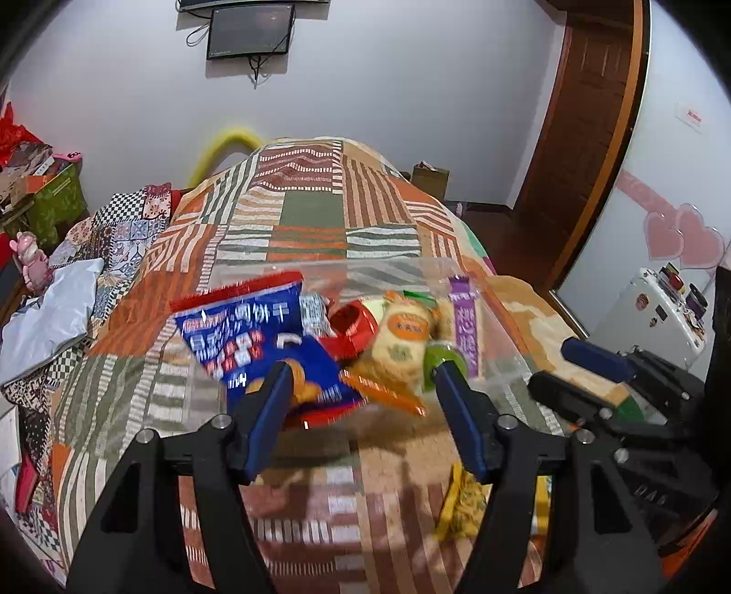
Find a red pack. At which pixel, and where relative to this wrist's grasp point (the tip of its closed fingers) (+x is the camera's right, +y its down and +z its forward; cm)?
(352, 329), offset (-1.0, -0.8, 8.8)

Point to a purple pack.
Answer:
(466,320)

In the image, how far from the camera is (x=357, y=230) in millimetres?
449

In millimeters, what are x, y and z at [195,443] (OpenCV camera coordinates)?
(-50, 43, 62)

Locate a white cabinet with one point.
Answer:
(658, 311)

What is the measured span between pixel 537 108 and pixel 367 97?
1.418m

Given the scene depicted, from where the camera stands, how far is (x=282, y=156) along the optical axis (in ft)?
1.843

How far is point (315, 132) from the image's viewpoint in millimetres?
1326

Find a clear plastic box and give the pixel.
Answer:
[347,265]

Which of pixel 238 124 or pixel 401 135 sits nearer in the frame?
pixel 238 124

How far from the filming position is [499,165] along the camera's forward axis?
1862mm

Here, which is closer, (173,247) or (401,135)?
(173,247)

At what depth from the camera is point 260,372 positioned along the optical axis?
5.24 inches

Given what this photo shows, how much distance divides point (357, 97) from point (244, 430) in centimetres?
161.5

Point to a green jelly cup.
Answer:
(439,361)

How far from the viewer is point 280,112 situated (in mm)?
1179

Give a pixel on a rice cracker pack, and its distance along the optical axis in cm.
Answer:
(402, 338), 18.6 cm

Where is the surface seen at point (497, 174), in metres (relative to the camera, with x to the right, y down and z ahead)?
(1.051, -0.963, 1.923)

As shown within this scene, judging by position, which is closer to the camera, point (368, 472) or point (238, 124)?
point (368, 472)

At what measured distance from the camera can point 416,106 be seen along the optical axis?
1.373 metres

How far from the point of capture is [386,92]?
4.167 feet

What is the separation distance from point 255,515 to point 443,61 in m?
1.929

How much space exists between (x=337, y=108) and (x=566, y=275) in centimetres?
149.2
